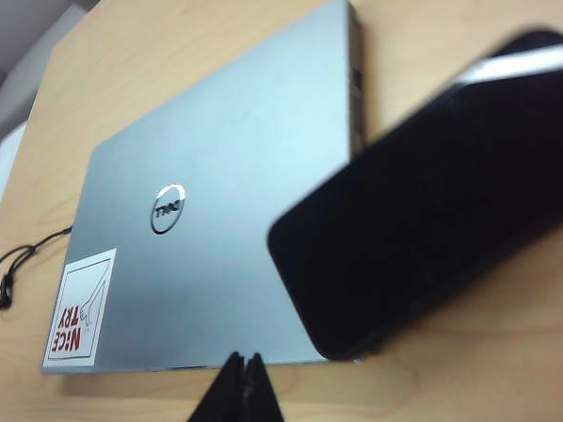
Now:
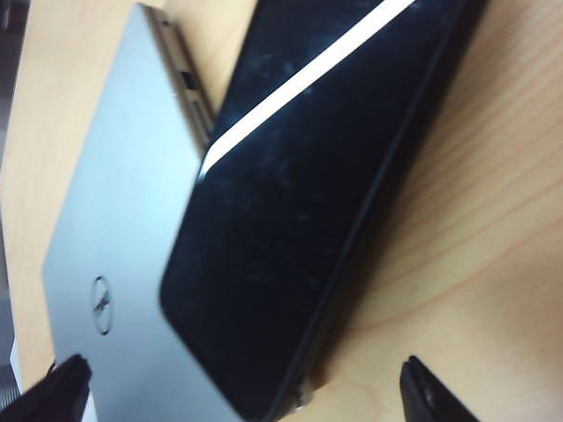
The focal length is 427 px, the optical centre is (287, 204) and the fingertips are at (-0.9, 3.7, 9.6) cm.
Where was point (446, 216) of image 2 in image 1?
[549, 280]
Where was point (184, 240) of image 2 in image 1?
[314, 200]
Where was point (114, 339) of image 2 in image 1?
[170, 241]
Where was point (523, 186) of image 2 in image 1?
out of view
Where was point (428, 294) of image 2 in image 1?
[505, 327]
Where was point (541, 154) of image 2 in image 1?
out of view
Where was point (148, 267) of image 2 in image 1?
[244, 201]
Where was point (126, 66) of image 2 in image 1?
[303, 36]
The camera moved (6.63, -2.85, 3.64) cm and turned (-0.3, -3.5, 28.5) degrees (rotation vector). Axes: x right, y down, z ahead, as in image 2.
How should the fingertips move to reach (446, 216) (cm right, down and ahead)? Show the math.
In image 1: (549, 280)
Lens distortion: small
With the camera's turn undone = (549, 280) rotated by (0.3, 3.5, -28.5) degrees = (590, 135)
Disparity in x = 590 - 446 = 144 px
Pixels from centre = 590 - 287 = 303 px
Depth = (focal length * move right - pixels from centre * move ahead) / disparity = (427 * 6.63 - 303 * 3.64) / 144 = (2831.01 - 1102.92) / 144 = 1728.09 / 144 = 12.0 cm
Right of the camera = (x - centre x) * depth / focal length = (446 - 287) * 12.0 / 427 = 4.5 cm
Down from the camera = (y - centre y) * depth / focal length = (216 - 204) * 12.0 / 427 = 0.3 cm
Offset = (right, down, depth) - fingertips = (4.5, 0.3, 12.0) - (-0.9, 3.7, 9.6) = (5.4, -3.4, 2.4) cm
Would the fingertips close on that exact spot? no
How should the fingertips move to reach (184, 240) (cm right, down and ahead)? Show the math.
In image 1: (314, 200)
Lens distortion: small
With the camera's turn undone = (314, 200) rotated by (0.3, 3.5, -28.5) degrees = (333, 179)
Disparity in x = 333 - 184 = 149 px
Pixels from centre = 333 - 287 = 46 px
Depth = (focal length * move right - pixels from centre * move ahead) / disparity = (427 * 6.63 - 46 * 3.64) / 149 = (2831.01 - 167.44) / 149 = 2663.57 / 149 = 17.9 cm
Right of the camera = (x - centre x) * depth / focal length = (184 - 287) * 17.9 / 427 = -4.3 cm
Down from the camera = (y - centre y) * depth / focal length = (240 - 204) * 17.9 / 427 = 1.5 cm
Offset = (right, down, depth) - fingertips = (-4.3, 1.5, 17.9) - (-0.9, 3.7, 9.6) = (-3.4, -2.2, 8.3) cm
Would the fingertips close on that exact spot? no
